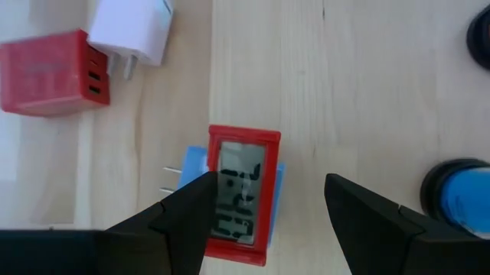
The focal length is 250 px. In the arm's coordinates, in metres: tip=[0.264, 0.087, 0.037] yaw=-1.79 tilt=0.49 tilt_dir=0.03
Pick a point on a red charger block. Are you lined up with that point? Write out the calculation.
Red charger block: pixel (53, 72)
Where the gripper would land: (270, 182)
Error right in the image ≈ -0.132 m
Error up in the image ≈ 0.066 m
Image right, in the arm's axes = (cos(yaw), sin(yaw)) = (cos(-1.79), sin(-1.79)) = (-0.217, -0.976)
Image up, in the arm's axes = (-sin(yaw), cos(yaw)) = (0.976, -0.217)
Move = error right × image right + error up × image up = -0.132 × (-0.217, -0.976) + 0.066 × (0.976, -0.217) = (0.093, 0.115) m
Target = tip + move = (0.264, 0.087) + (0.093, 0.115) = (0.357, 0.202) m
Length of the move = √(0.093² + 0.115²) = 0.148 m
Lined up (within 0.02 m)? 0.148 ≥ 0.02, so no
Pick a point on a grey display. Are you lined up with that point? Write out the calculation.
Grey display: pixel (244, 194)
Where the gripper would land: (270, 182)
Error right in the image ≈ -0.012 m
Error up in the image ≈ -0.006 m
Image right, in the arm's axes = (cos(yaw), sin(yaw)) = (cos(-1.79), sin(-1.79)) = (-0.217, -0.976)
Image up, in the arm's axes = (-sin(yaw), cos(yaw)) = (0.976, -0.217)
Move = error right × image right + error up × image up = -0.012 × (-0.217, -0.976) + (-0.006) × (0.976, -0.217) = (-0.003, 0.013) m
Target = tip + move = (0.264, 0.087) + (-0.003, 0.013) = (0.261, 0.100) m
Length of the move = √((-0.003)² + 0.013²) = 0.013 m
Lined up (within 0.02 m)? 0.013 < 0.02, so yes
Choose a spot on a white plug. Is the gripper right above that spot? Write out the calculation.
White plug: pixel (131, 34)
Where the gripper would land: (270, 182)
Error right in the image ≈ -0.082 m
Error up in the image ≈ 0.086 m
Image right, in the arm's axes = (cos(yaw), sin(yaw)) = (cos(-1.79), sin(-1.79)) = (-0.217, -0.976)
Image up, in the arm's axes = (-sin(yaw), cos(yaw)) = (0.976, -0.217)
Move = error right × image right + error up × image up = -0.082 × (-0.217, -0.976) + 0.086 × (0.976, -0.217) = (0.102, 0.061) m
Target = tip + move = (0.264, 0.087) + (0.102, 0.061) = (0.366, 0.148) m
Length of the move = √(0.102² + 0.061²) = 0.119 m
Lined up (within 0.02 m)? 0.119 ≥ 0.02, so no
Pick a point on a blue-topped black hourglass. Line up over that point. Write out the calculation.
Blue-topped black hourglass: pixel (459, 200)
Where the gripper would land: (270, 182)
Error right in the image ≈ 0.099 m
Error up in the image ≈ -0.011 m
Image right, in the arm's axes = (cos(yaw), sin(yaw)) = (cos(-1.79), sin(-1.79)) = (-0.217, -0.976)
Image up, in the arm's axes = (-sin(yaw), cos(yaw)) = (0.976, -0.217)
Move = error right × image right + error up × image up = 0.099 × (-0.217, -0.976) + (-0.011) × (0.976, -0.217) = (-0.032, -0.094) m
Target = tip + move = (0.264, 0.087) + (-0.032, -0.094) = (0.232, -0.007) m
Length of the move = √((-0.032)² + (-0.094)²) = 0.099 m
Lined up before moving (within 0.02 m)? 0.099 ≥ 0.02, so no
